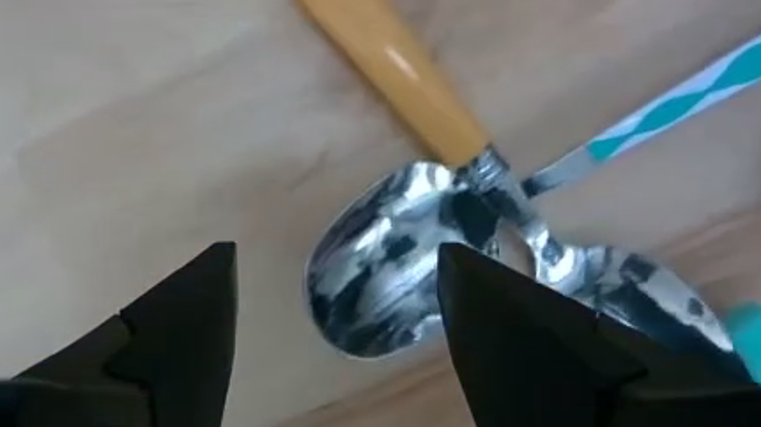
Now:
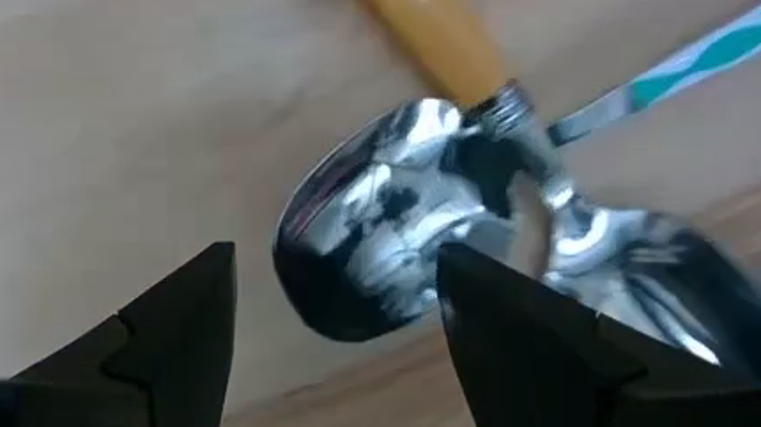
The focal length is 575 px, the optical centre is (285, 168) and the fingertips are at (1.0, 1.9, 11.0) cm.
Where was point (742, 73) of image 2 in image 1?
[680, 133]
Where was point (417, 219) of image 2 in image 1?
[415, 259]
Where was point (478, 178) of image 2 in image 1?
[467, 226]
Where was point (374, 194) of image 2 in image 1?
[379, 241]
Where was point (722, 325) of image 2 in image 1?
[681, 342]
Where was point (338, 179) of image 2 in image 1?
[353, 229]
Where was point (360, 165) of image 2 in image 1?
[367, 219]
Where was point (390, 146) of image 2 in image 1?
[391, 202]
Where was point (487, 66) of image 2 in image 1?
[469, 134]
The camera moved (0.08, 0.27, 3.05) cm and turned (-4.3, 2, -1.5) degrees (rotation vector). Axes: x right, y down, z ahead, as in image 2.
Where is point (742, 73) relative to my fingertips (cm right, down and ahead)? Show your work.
Match in image 1: (680, 133)
Lens distortion: small
Corrected for the turn = (680, 133) rotated by (4.3, -2, 1.5) degrees = (655, 101)
Parallax in x = 655 - 742 = -87 px
Pixels from centre = 655 - 285 = 370 px
Depth = (focal length * move right - pixels from centre * move ahead) / parallax = (575 * 0.08 - 370 * 3.05) / (-87) = (46 - 1128.5) / (-87) = -1082.5 / (-87) = 12.4 cm
Right of the camera ≈ 10.0 cm
Down from the camera ≈ -2.1 cm
From the fingertips = (right, down, depth) - fingertips = (10.0, -2.1, 12.4) - (1.0, 1.9, 11.0) = (9.0, -4.0, 1.4) cm
If I closed now, would that point be between the fingertips? no
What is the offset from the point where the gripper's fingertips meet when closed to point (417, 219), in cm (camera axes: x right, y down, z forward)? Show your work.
Match in image 1: (415, 259)
Lens distortion: small
Corrected for the turn = (415, 259) rotated by (4.3, -2, 1.5) degrees = (391, 218)
Parallax in x = 391 - 417 = -26 px
Pixels from centre = 391 - 285 = 106 px
Depth = (focal length * move right - pixels from centre * move ahead) / parallax = (575 * 0.08 - 106 * 3.05) / (-26) = (46 - 323.3) / (-26) = -277.3 / (-26) = 10.7 cm
Right of the camera = (x - centre x) * depth / focal length = (417 - 285) * 10.7 / 575 = 2.5 cm
Down from the camera = (y - centre y) * depth / focal length = (219 - 168) * 10.7 / 575 = 0.9 cm
From the fingertips = (right, down, depth) - fingertips = (2.5, 0.9, 10.7) - (1.0, 1.9, 11.0) = (1.5, -1.0, -0.3) cm
If I closed now, would that point be between the fingertips? yes
